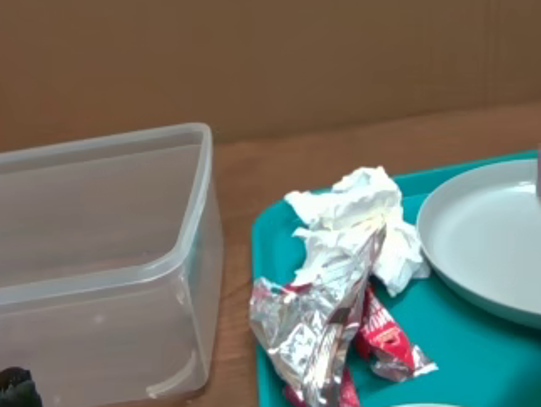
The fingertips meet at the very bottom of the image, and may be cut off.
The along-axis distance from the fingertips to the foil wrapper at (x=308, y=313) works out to 0.164 m.
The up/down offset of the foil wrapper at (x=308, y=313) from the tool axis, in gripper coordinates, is 0.106 m down.
